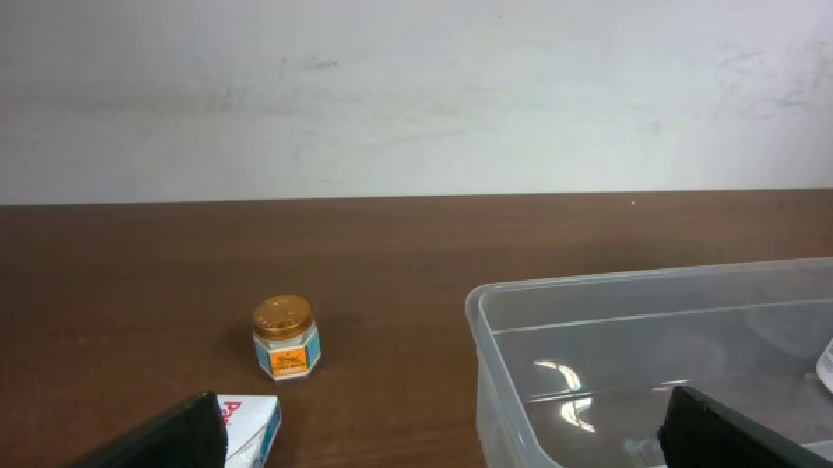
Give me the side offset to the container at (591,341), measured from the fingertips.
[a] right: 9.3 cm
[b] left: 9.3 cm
a

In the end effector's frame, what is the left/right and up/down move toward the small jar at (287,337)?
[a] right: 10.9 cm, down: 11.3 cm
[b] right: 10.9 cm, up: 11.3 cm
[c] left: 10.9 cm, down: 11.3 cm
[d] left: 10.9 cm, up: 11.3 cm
c

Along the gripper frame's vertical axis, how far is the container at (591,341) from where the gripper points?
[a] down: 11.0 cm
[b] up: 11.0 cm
a

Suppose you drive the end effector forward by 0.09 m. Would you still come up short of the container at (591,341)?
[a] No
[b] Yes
b

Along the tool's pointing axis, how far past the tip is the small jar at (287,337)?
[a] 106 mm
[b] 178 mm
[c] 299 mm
b

